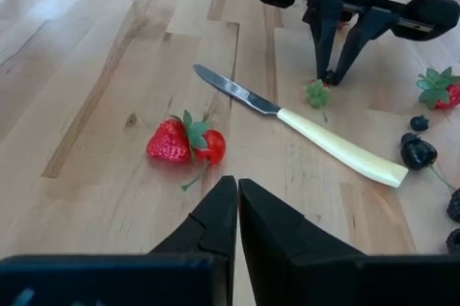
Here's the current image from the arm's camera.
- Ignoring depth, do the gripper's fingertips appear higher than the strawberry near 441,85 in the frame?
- No.
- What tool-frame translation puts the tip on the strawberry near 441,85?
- Right 21.1 cm, then up 0.0 cm, then forward 19.9 cm.
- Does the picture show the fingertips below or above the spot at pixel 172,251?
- Above.
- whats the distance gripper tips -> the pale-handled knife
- 17.0 cm.
